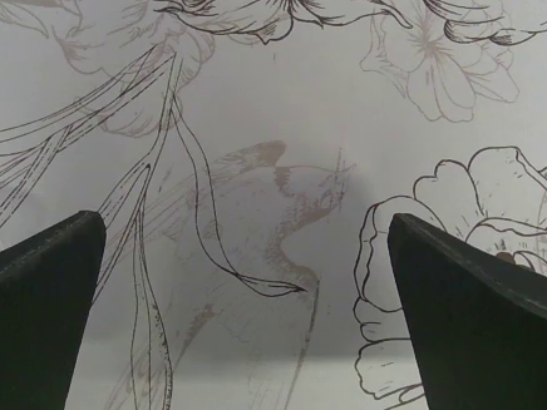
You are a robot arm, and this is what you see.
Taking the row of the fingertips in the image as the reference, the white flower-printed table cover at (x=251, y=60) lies above it.
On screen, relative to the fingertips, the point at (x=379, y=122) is higher.
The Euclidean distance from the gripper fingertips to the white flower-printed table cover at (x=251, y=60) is 6 centimetres.
